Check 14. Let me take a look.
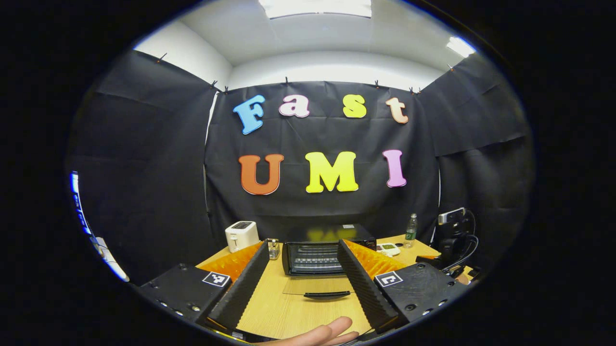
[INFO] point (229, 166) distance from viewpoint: 95.4 cm
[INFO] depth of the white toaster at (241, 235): 60.9 cm
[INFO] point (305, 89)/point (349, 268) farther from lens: point (305, 89)
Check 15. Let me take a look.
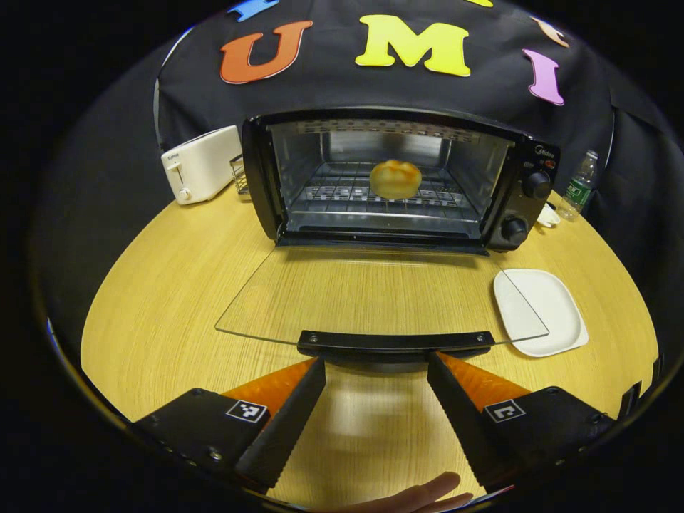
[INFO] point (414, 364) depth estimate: 14.1 cm
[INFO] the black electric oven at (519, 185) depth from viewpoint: 16.3 cm
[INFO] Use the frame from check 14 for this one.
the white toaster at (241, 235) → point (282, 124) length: 82.3 cm
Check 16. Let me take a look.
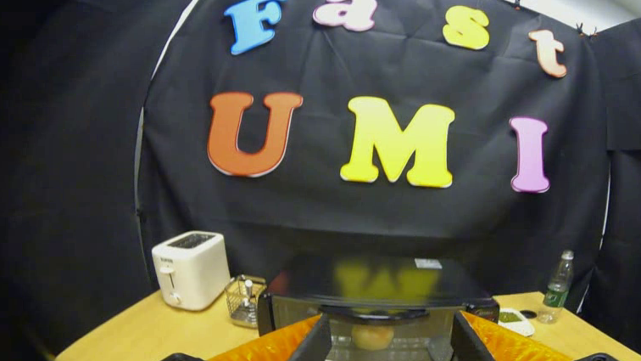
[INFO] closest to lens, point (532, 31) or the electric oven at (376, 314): the electric oven at (376, 314)
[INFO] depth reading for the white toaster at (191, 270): 49.9 cm
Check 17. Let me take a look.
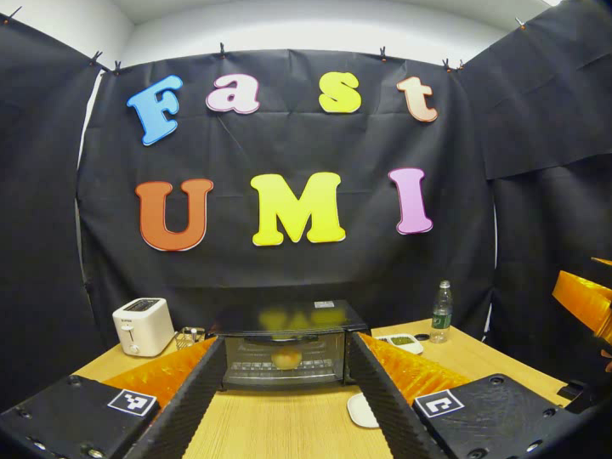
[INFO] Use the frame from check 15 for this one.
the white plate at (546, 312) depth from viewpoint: 17.2 cm
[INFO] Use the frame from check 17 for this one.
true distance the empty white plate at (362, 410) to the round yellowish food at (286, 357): 20.0 cm
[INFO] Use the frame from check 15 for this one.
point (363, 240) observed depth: 25.9 cm
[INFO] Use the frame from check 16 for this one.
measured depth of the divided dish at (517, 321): 38.6 cm
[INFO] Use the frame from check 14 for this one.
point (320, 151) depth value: 97.3 cm
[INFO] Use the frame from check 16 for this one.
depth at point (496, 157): 71.3 cm
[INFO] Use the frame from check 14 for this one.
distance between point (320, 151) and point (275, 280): 84.4 cm
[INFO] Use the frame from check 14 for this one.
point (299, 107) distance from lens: 101.3 cm
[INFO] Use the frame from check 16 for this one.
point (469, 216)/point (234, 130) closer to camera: point (469, 216)
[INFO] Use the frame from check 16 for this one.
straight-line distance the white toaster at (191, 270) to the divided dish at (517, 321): 70.7 cm
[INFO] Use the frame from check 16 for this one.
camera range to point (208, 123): 83.1 cm
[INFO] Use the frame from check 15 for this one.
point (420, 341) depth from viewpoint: 14.2 cm
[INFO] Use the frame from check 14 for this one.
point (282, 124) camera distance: 99.9 cm
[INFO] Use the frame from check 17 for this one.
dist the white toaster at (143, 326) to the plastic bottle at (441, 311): 79.9 cm
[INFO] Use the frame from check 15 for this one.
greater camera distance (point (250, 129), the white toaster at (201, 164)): the white toaster at (201, 164)
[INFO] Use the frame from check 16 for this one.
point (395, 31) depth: 79.9 cm
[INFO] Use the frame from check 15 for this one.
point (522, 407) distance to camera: 4.8 cm
